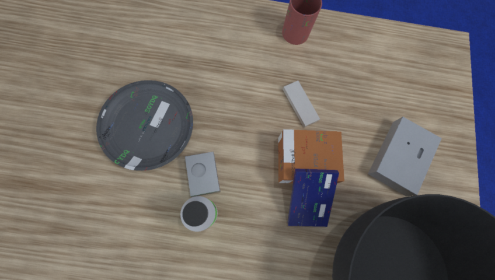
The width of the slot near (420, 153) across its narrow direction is 6 millimeters.
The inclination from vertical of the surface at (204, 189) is 89°.
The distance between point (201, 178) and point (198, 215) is 89 millimeters.
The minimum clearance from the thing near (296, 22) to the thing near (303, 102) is 76 millimeters.
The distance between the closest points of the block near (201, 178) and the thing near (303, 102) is 153 millimeters.
